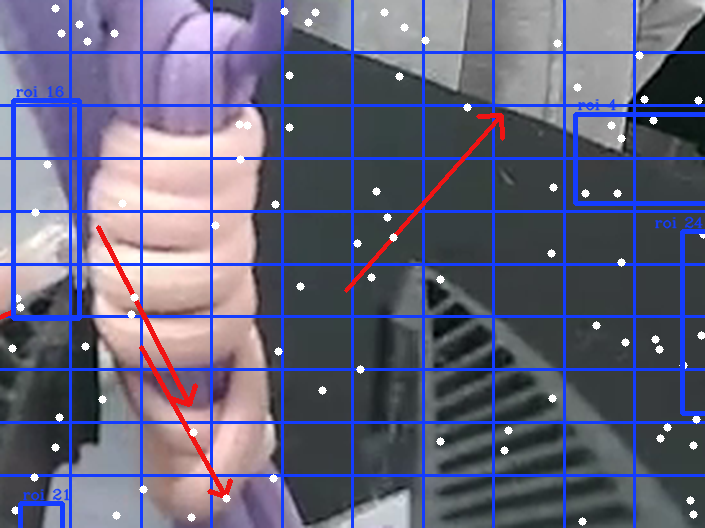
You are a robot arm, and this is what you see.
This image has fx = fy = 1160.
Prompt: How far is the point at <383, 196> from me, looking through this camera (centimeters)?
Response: 36 centimetres.

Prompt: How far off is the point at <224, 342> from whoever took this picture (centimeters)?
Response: 12 centimetres.

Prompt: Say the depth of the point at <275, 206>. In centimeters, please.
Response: 35 centimetres.

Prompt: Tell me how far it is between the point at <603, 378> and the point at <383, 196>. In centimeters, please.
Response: 8 centimetres.

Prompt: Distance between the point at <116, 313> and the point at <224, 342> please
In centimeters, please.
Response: 1 centimetre.

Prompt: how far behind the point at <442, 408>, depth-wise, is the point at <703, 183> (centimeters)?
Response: 29 centimetres.

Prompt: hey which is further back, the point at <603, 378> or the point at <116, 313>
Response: The point at <603, 378>.

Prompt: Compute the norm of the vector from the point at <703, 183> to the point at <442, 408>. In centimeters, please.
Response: 31 centimetres.

